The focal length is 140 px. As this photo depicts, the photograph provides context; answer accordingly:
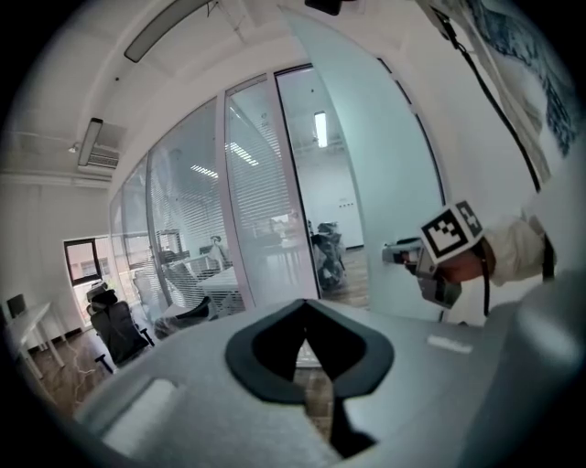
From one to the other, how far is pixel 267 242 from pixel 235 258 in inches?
9.16

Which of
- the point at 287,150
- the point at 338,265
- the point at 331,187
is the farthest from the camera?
the point at 331,187

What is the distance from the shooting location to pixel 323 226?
1.77 metres

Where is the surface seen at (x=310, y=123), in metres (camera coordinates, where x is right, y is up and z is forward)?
(0.315, 2.522, 2.706)

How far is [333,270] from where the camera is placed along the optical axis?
1.84 meters

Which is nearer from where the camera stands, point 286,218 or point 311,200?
point 286,218

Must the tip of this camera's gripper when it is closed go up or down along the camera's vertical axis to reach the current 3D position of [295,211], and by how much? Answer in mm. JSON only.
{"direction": "up", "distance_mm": 161}

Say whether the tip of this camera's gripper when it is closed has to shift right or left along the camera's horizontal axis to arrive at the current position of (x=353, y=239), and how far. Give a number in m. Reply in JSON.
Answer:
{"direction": "right", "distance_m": 1.616}

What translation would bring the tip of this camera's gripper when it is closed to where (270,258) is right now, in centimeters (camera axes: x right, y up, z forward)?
(-15.7, -9.3, 64.6)

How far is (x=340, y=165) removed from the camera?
3647 mm

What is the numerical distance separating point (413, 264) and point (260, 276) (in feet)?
2.44

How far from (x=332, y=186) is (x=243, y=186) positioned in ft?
11.23

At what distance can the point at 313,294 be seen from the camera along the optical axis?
2.336ft

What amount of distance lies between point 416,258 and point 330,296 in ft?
5.83

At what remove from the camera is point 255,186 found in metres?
0.74

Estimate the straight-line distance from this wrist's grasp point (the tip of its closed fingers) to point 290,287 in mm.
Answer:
686

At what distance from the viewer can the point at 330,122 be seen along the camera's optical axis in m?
2.70

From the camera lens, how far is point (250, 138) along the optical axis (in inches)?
28.79

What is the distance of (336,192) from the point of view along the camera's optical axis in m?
3.74

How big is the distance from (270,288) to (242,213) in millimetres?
472

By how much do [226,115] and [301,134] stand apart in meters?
2.88

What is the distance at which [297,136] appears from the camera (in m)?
3.08

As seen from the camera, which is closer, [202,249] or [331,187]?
[202,249]

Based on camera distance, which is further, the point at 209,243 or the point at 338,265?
the point at 338,265

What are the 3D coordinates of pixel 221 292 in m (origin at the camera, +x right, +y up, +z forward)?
(-0.529, -0.418, 0.845)

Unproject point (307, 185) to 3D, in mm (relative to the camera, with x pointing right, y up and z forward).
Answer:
(288, 1367, 3854)

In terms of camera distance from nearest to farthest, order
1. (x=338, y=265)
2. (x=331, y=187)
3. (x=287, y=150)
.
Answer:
1. (x=287, y=150)
2. (x=338, y=265)
3. (x=331, y=187)
